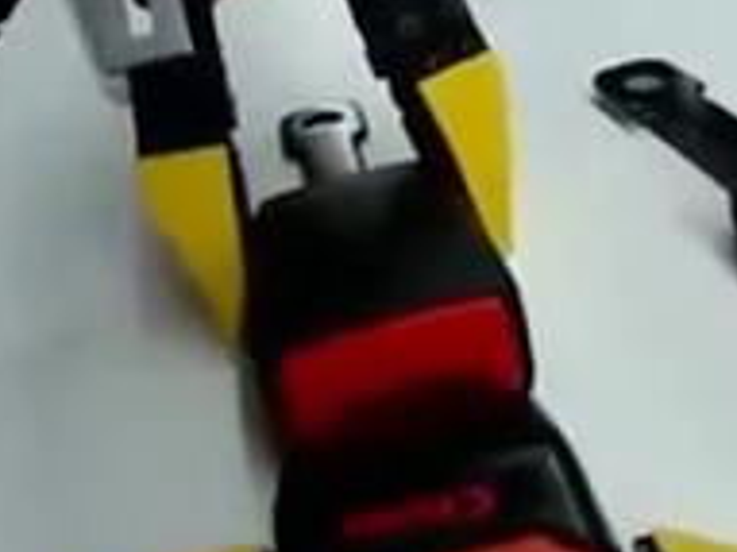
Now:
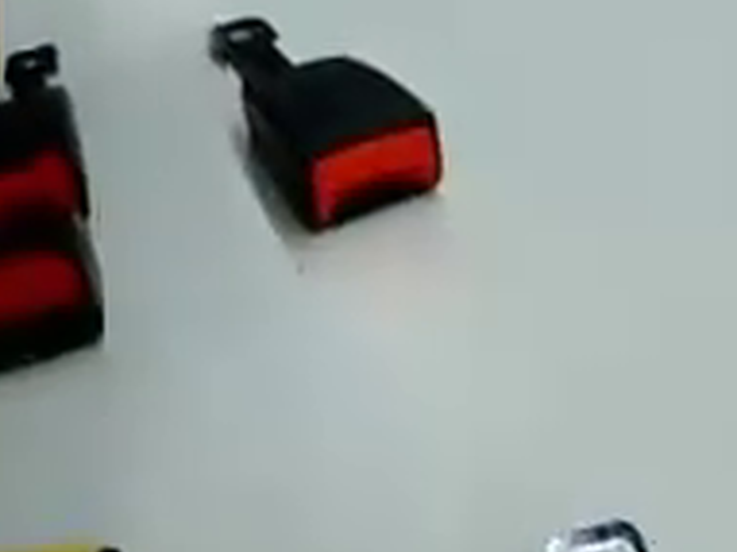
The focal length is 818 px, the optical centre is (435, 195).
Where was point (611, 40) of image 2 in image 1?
out of view
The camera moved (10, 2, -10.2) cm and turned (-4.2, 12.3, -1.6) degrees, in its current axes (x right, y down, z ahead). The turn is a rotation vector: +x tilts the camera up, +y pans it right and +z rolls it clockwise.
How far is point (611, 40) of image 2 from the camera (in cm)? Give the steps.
Match in image 1: out of view, so can't triangulate
Depth ≈ 36.2 cm
